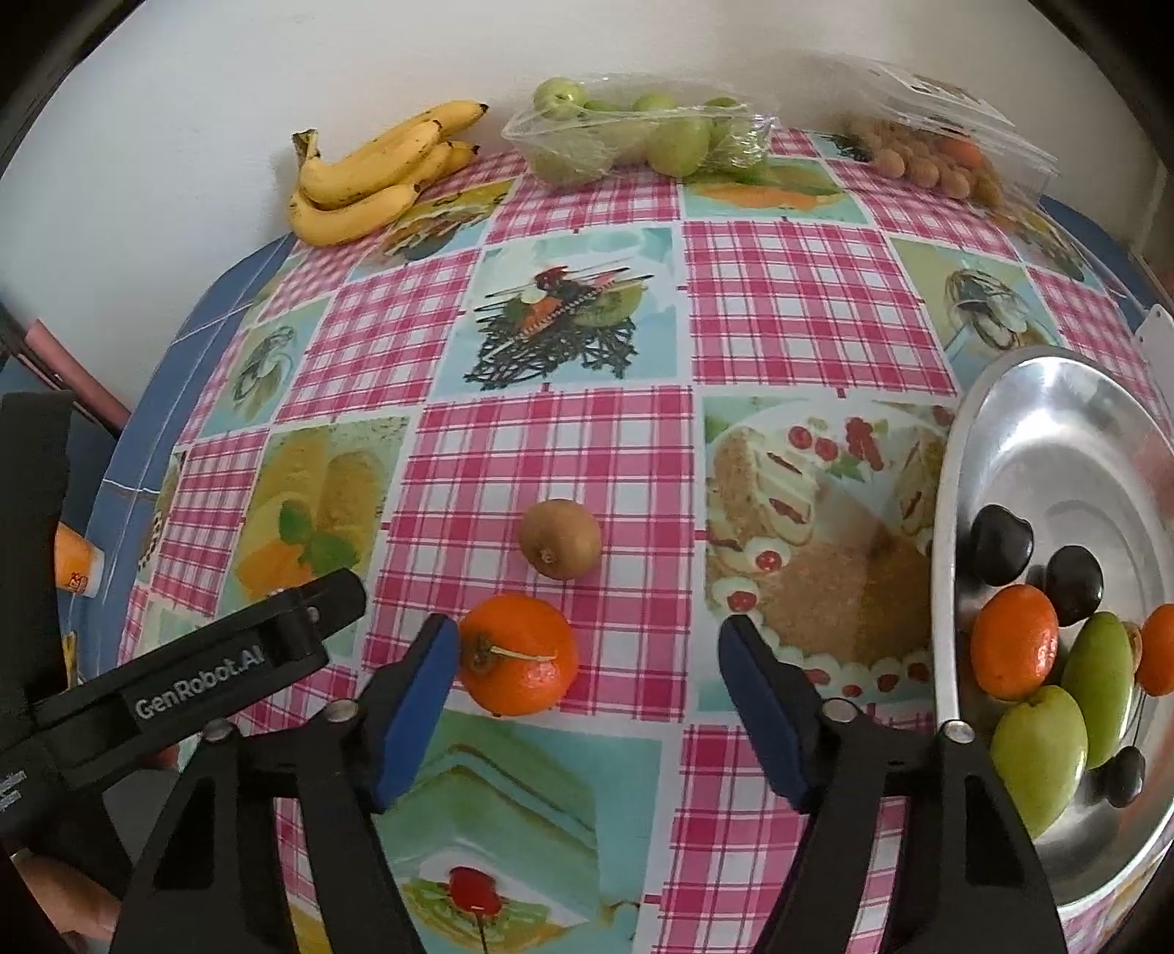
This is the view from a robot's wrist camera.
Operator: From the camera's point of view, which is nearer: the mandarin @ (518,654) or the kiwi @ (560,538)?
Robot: The mandarin
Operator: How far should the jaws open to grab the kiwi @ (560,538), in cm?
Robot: 2.7 centimetres
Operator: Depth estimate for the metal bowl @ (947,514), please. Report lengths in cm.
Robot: 9.8 centimetres
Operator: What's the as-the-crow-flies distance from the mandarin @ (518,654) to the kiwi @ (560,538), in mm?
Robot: 38 millimetres
